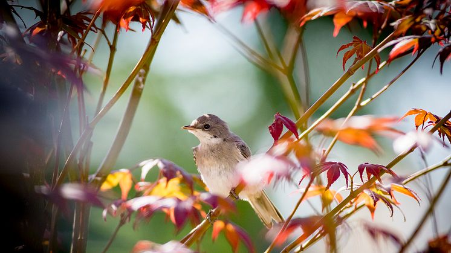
Question: Measure the width of the small grey bird near column 225, row 162 from the image. A rough figure will do.
Answer: 0.06 m

Question: Tell me: the yellow leaf near column 171, row 189 or the small grey bird near column 225, row 162, which is nearer the camera?
Answer: The yellow leaf

